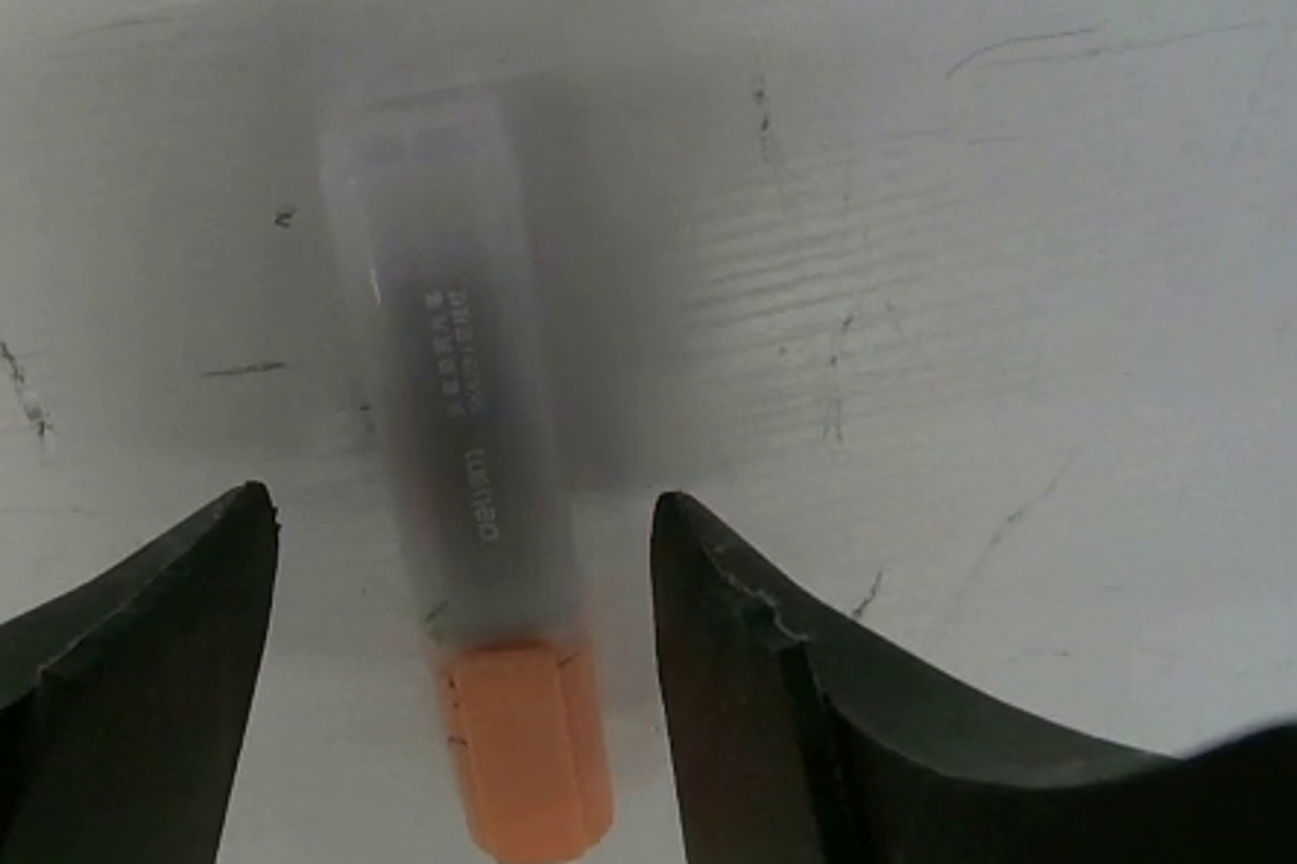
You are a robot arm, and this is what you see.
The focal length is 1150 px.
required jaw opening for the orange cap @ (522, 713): 0.02 metres
